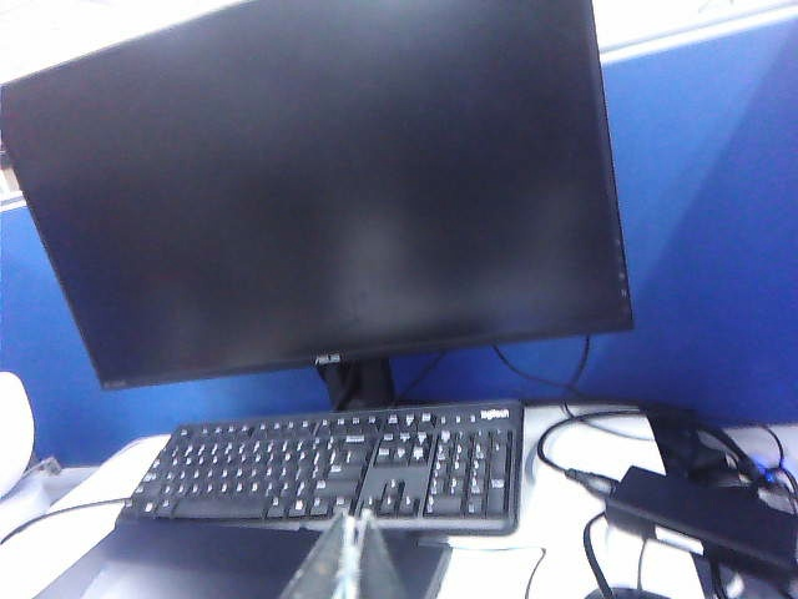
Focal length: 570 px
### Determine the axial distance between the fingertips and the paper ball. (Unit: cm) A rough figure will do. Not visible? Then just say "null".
null

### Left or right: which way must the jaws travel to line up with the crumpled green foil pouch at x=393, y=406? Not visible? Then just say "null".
null

